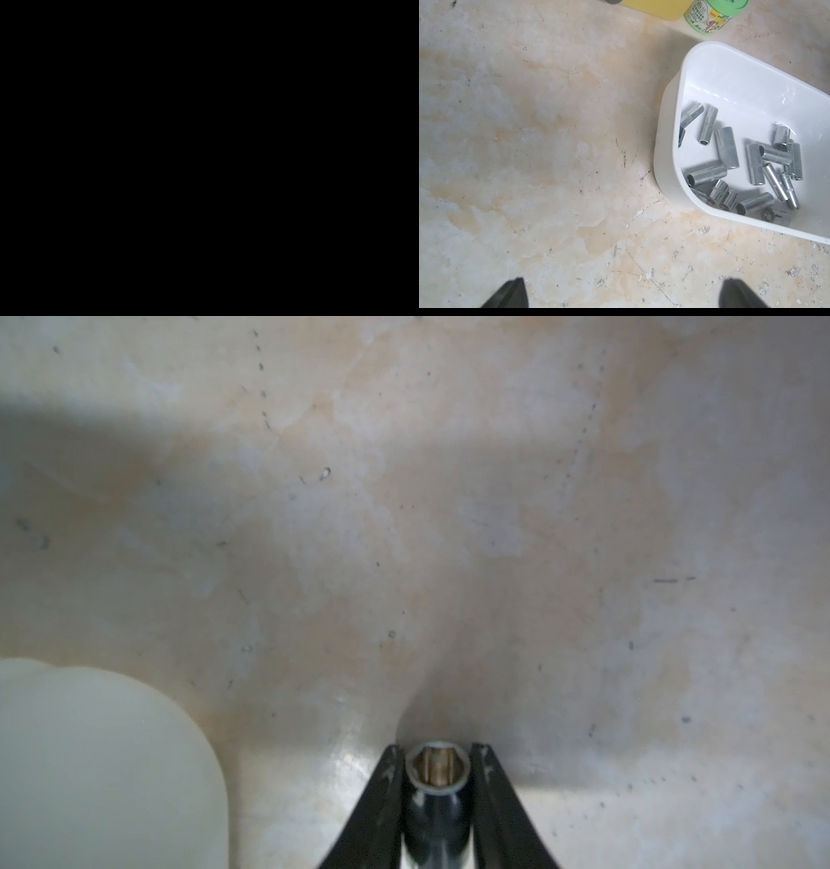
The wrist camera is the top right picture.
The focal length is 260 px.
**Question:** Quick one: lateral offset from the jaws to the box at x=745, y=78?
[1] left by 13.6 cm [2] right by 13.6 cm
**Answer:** 2

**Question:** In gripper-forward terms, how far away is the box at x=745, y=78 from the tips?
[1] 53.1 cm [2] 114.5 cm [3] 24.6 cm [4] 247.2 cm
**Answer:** 3

